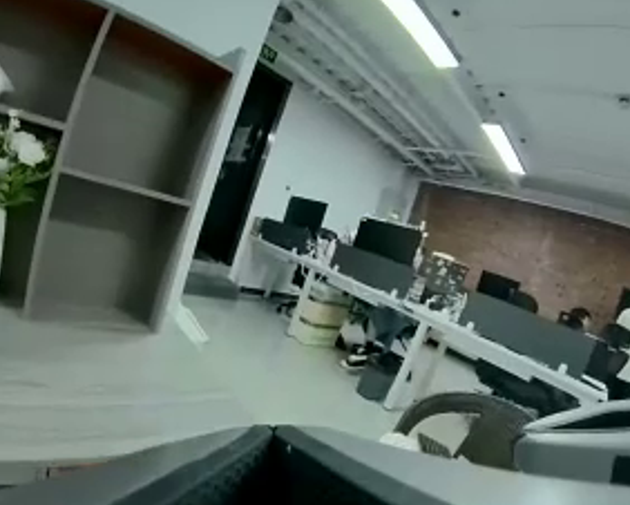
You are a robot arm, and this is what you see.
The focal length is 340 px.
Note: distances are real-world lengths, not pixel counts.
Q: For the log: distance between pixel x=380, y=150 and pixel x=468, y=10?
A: Measured point to point, pixel x=380, y=150 and pixel x=468, y=10 are 2.87 meters apart.
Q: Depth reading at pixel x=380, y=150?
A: From the lens, pixel x=380, y=150 is about 4.91 meters away.
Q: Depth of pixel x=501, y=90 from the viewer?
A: In this image, the depth of pixel x=501, y=90 is roughly 2.90 meters.
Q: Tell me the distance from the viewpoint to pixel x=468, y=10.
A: Relative to the camera, pixel x=468, y=10 sits at a depth of 2.05 meters.
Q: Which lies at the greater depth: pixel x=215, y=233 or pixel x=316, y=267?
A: Between pixel x=215, y=233 and pixel x=316, y=267, the greater distance from the camera belongs to pixel x=215, y=233.
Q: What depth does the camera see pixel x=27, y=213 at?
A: As far as I can tell, pixel x=27, y=213 is 0.49 meters from the camera.
